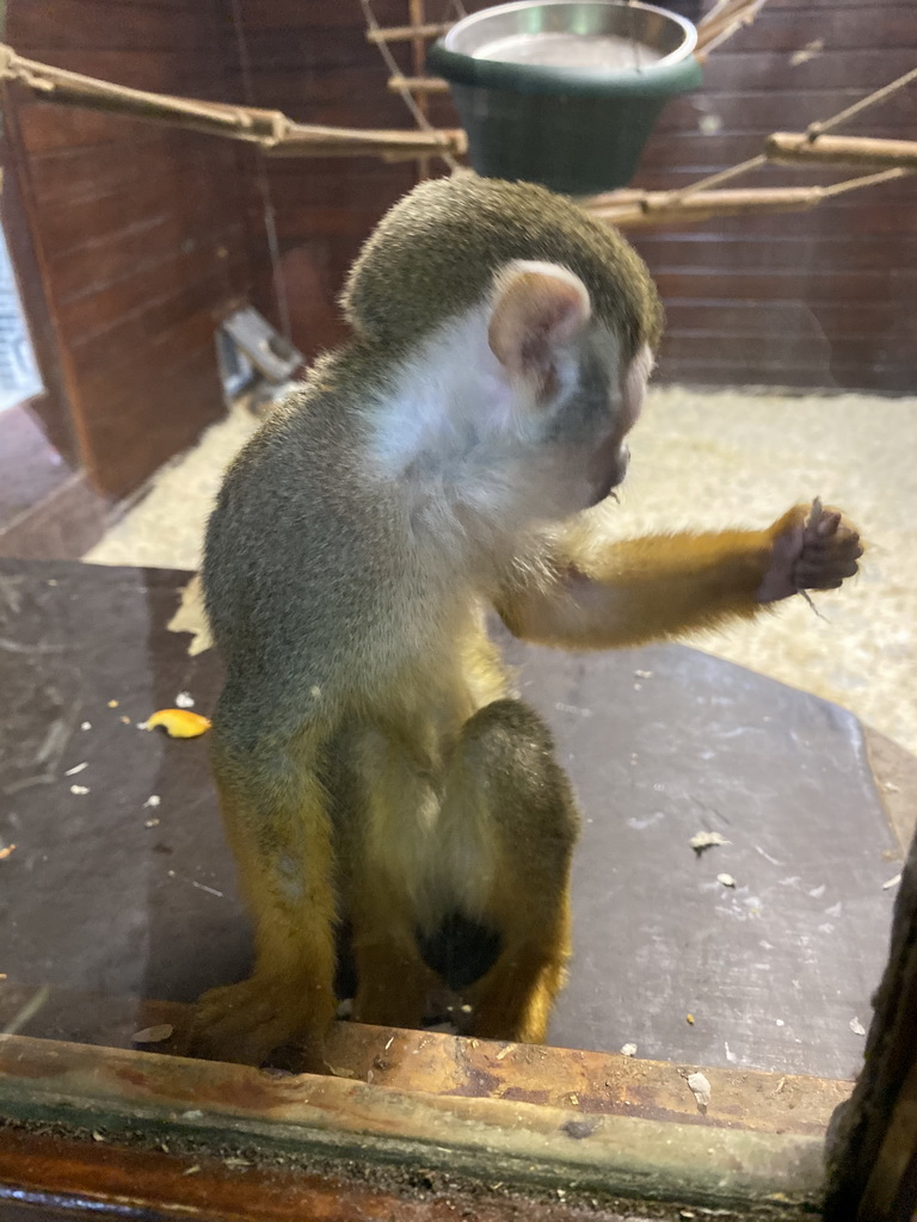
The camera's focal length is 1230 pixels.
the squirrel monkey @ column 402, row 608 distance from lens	32.2 cm
